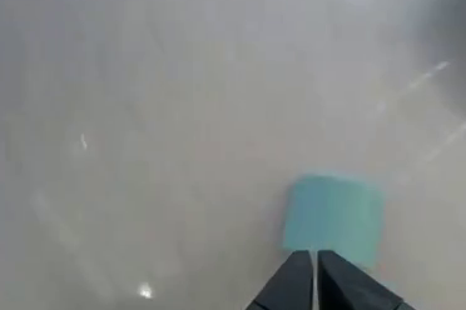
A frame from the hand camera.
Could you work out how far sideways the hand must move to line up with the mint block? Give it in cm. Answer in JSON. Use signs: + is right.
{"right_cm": 0.9}
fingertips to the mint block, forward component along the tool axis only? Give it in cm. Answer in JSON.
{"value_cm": 5.1}
